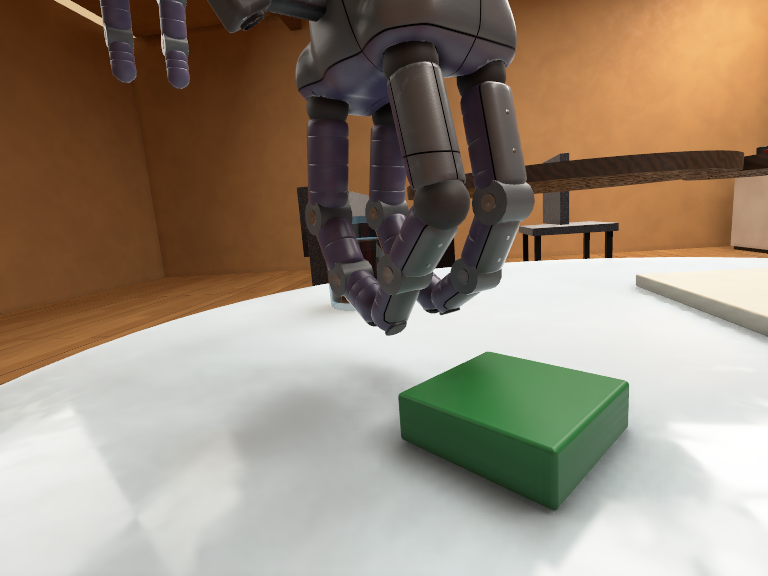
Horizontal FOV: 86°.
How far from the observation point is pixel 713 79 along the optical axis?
4559 mm

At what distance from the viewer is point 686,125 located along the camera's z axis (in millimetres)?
4676

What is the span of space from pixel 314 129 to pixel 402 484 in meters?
0.18

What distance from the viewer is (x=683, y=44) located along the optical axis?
4.54m

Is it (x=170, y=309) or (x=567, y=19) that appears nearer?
(x=170, y=309)

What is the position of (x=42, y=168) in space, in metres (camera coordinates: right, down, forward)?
(-3.523, -1.233, 4.262)

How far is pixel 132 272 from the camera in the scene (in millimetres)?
5402

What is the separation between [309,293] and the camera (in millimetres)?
580

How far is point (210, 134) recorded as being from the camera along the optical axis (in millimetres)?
5530

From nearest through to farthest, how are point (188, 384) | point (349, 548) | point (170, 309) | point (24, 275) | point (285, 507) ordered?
point (349, 548) → point (285, 507) → point (188, 384) → point (170, 309) → point (24, 275)

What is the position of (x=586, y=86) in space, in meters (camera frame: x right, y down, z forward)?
(2.333, -2.321, 4.758)

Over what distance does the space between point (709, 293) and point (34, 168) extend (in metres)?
5.54

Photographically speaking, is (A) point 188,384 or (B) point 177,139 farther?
(B) point 177,139

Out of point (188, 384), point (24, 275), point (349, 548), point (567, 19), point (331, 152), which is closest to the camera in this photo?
point (349, 548)

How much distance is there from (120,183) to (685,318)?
6265 mm

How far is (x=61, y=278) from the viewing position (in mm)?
4414

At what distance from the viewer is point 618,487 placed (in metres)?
0.14

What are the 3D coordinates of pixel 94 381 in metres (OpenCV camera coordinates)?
(-0.200, 0.065, 0.286)

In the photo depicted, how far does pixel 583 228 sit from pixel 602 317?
255.9 centimetres

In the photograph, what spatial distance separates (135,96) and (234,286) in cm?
328.5

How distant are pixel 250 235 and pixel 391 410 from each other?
19.160ft

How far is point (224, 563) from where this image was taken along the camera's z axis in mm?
122

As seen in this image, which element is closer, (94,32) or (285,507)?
(285,507)
